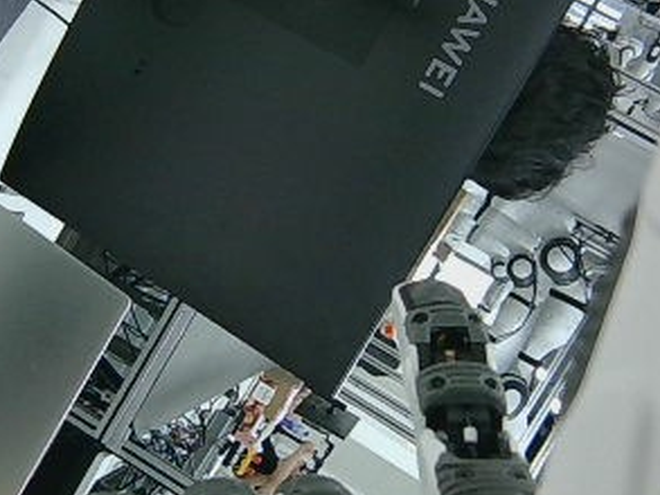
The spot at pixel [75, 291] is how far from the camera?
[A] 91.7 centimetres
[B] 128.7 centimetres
A
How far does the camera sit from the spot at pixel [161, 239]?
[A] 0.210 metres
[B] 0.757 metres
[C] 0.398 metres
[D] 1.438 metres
B
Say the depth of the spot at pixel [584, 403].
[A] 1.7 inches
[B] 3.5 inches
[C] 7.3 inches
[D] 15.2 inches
B
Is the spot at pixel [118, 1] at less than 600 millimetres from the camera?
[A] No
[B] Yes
A
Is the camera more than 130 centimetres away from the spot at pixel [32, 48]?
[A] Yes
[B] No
B
